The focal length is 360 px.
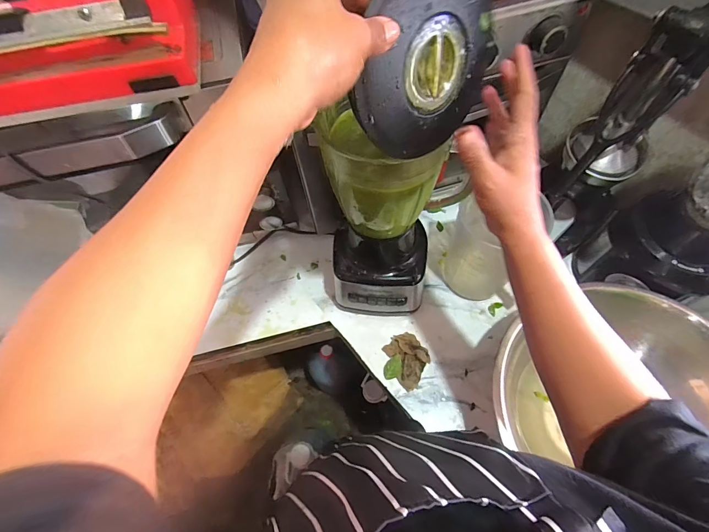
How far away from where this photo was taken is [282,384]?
40.02 inches

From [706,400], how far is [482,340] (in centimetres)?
29.3

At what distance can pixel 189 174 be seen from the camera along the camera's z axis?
0.174 metres

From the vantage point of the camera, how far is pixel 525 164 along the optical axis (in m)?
0.311

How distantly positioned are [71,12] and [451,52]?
1.195 feet

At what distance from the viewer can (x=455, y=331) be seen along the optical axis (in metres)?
0.653

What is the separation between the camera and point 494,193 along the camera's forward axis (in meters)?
0.309

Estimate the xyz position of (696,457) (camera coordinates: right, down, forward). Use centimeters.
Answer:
(22.3, 12.5, 23.7)

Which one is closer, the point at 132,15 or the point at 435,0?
the point at 435,0

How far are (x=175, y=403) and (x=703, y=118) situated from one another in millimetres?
1149

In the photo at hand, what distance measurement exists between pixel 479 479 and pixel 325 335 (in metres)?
0.475

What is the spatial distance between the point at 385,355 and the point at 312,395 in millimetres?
701

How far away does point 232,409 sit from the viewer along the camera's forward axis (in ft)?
3.171

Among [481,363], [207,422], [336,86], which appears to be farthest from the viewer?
[207,422]

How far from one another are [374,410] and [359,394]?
6.0 cm

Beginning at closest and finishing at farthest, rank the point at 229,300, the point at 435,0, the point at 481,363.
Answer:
the point at 435,0
the point at 481,363
the point at 229,300

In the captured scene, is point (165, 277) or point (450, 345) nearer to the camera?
point (165, 277)

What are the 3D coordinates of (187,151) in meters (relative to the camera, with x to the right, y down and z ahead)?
(-0.080, -0.055, 0.175)

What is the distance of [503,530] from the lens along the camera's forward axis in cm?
19.7

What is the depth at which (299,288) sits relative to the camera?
706 millimetres

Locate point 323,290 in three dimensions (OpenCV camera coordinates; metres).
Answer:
(-0.059, 0.047, 0.697)

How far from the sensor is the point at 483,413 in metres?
0.583

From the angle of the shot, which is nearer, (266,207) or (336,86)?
(336,86)
